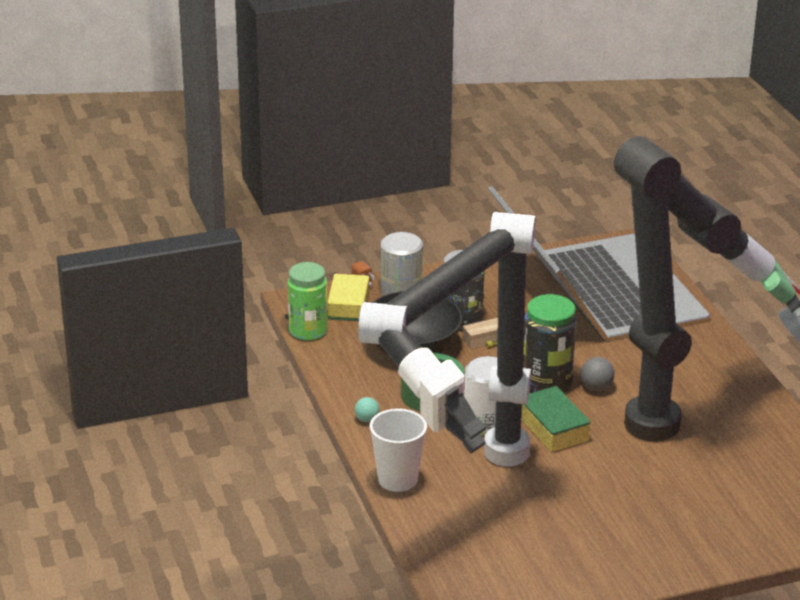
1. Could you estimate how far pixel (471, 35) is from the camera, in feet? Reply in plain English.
Along the camera's viewing axis, pixel (471, 35) is 20.4 feet out.
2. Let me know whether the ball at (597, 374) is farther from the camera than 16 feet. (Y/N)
N
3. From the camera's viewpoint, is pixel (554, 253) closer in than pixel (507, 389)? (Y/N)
N
